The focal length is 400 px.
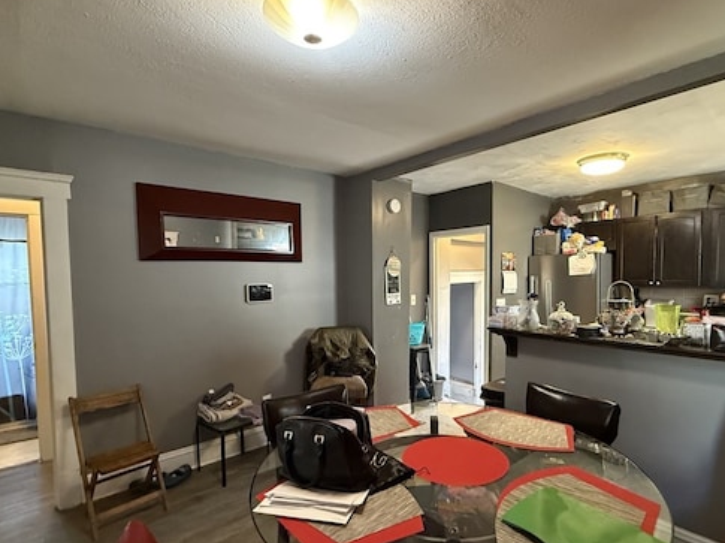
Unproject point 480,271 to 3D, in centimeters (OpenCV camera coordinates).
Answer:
(156, 2, 506)

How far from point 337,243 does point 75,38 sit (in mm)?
2388

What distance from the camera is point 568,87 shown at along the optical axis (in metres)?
2.03

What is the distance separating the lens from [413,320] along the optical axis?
15.3 feet

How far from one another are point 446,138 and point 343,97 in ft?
3.05

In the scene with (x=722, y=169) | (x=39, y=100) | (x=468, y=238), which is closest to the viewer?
(x=39, y=100)

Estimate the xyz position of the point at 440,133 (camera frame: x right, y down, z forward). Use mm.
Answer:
(544, -926, 2739)

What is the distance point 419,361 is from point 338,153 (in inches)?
92.2

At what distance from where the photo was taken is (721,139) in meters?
2.79

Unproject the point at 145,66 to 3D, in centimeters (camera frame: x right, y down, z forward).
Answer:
(-97, -92, 196)

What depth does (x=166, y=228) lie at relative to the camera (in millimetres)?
3005

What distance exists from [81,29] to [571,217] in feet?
14.9

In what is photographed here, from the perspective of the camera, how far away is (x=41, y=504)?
262 centimetres

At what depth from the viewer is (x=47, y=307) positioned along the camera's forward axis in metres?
2.57

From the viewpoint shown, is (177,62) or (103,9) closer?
(103,9)

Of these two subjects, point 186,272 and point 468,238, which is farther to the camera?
point 468,238

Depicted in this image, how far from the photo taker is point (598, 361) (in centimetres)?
219

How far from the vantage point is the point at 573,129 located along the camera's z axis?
8.69 feet

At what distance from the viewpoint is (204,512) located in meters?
2.44

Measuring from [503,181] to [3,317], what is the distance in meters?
5.02

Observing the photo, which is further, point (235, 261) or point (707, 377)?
point (235, 261)

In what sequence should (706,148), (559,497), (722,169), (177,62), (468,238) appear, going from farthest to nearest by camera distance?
(468,238), (722,169), (706,148), (177,62), (559,497)

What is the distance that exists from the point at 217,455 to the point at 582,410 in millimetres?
2699
